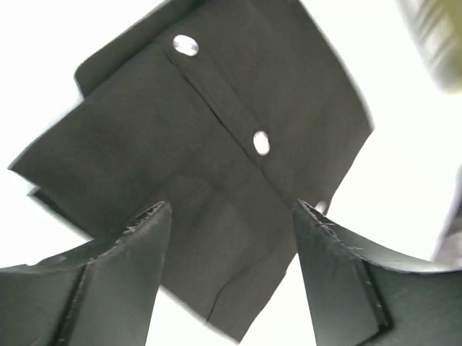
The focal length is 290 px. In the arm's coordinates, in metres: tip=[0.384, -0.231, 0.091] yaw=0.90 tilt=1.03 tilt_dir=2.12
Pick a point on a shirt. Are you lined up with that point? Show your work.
Shirt: pixel (216, 122)
Where the gripper would land if lowered straight down: (186, 197)
Error right in the picture ≈ 0.024 m
Error up in the picture ≈ 0.056 m
Picture right, in the arm's axes = (cos(yaw), sin(yaw)) = (cos(0.90), sin(0.90)) = (0.622, 0.783)
Picture up, in the arm's axes = (-sin(yaw), cos(yaw)) = (-0.783, 0.622)
Move = error right * picture right + error up * picture up = 0.024 * (0.622, 0.783) + 0.056 * (-0.783, 0.622) = (-0.029, 0.054) m
Goal = tip + move = (0.384, -0.231) + (-0.029, 0.054) = (0.355, -0.177) m
Distance to move = sqrt((-0.029)^2 + 0.054^2) = 0.061 m
Lined up (within 0.02 m)? 0.061 >= 0.02, so no
